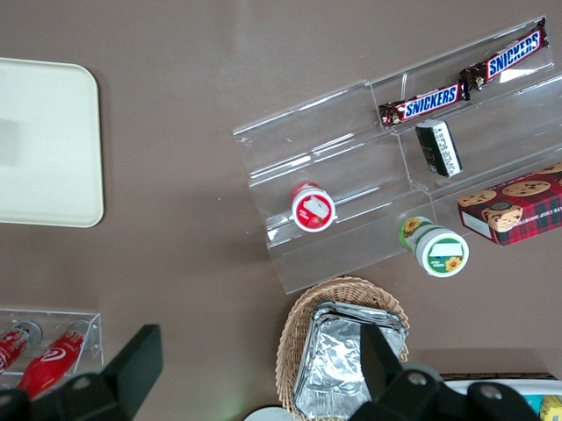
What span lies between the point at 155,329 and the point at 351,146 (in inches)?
19.17

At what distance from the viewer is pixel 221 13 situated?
52.3 cm

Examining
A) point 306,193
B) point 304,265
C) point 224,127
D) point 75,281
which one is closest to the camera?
point 306,193

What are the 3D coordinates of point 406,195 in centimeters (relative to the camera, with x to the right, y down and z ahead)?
(19.8, -2.1, 57.8)

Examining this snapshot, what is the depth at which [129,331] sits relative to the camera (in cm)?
65.2

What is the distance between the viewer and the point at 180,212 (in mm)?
599

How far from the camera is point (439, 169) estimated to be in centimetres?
46.6

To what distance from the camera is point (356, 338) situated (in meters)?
0.566

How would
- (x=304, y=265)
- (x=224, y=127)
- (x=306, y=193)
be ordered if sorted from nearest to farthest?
(x=306, y=193) → (x=304, y=265) → (x=224, y=127)

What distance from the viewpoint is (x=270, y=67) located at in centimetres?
54.3

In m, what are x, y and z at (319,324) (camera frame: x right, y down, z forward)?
(0.053, 0.190, 0.564)

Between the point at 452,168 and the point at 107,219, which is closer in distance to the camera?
the point at 452,168

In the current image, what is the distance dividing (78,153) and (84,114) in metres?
0.064

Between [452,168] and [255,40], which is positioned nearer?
[452,168]

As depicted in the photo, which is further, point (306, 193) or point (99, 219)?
point (99, 219)

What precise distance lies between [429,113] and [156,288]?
54.5 cm

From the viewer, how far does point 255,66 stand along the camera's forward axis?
1.781 ft

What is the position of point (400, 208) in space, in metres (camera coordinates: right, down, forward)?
(0.189, 0.001, 0.574)

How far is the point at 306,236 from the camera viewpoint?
1.782 feet

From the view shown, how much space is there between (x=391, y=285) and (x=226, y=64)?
47.3cm

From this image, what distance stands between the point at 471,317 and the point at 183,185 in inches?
22.84

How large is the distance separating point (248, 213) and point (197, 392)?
37.5 centimetres

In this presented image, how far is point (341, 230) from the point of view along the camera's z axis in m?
0.579
